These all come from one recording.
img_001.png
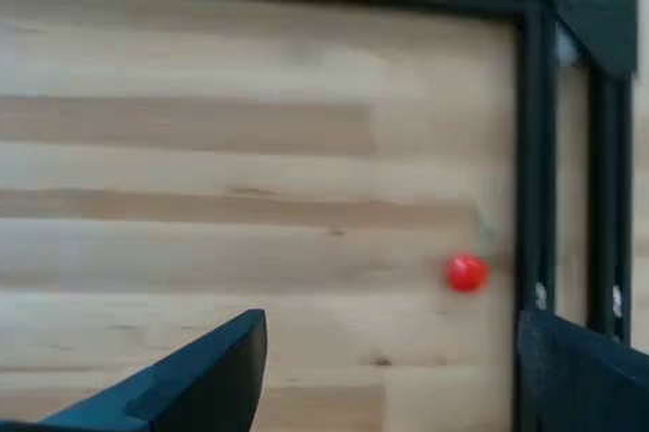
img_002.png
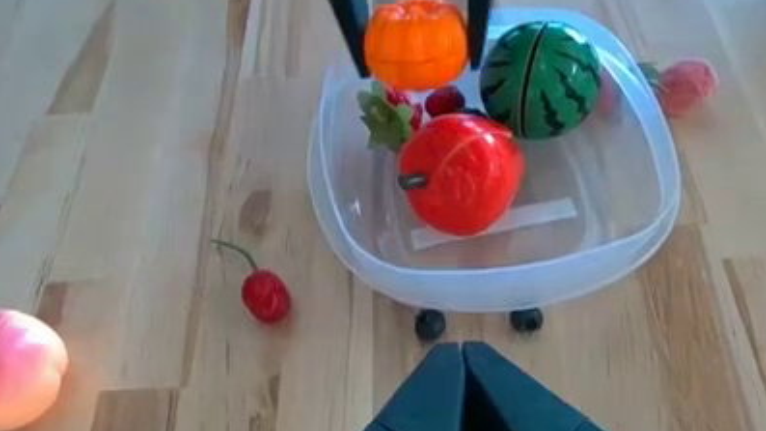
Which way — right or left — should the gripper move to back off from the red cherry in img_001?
Left
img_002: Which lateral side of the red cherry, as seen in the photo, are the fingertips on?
Right
